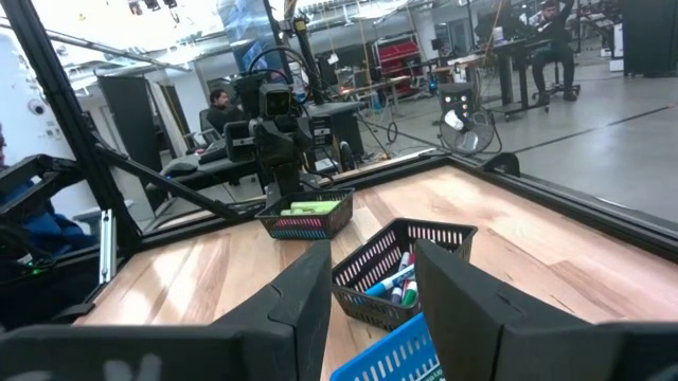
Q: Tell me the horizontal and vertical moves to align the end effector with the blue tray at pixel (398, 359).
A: right by 33 mm, down by 150 mm
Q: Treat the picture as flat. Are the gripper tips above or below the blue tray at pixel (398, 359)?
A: above
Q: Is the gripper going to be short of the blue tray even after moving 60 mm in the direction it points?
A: yes
